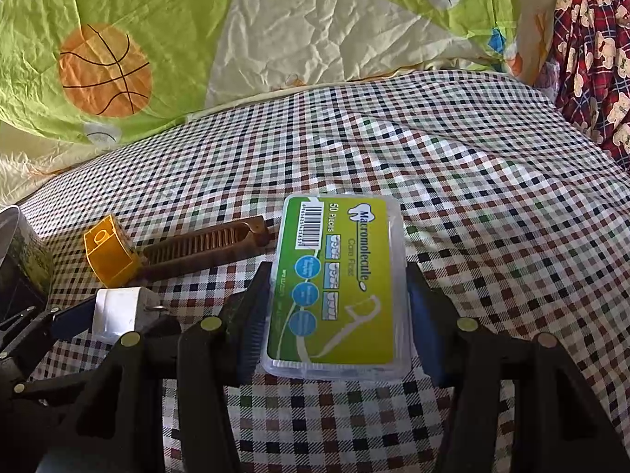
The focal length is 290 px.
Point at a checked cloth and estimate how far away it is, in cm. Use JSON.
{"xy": [523, 221], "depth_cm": 17.5}
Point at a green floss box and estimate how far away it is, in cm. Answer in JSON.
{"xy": [337, 317], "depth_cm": 9.2}
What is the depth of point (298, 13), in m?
0.303
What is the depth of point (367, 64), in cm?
36.6
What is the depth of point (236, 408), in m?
0.108
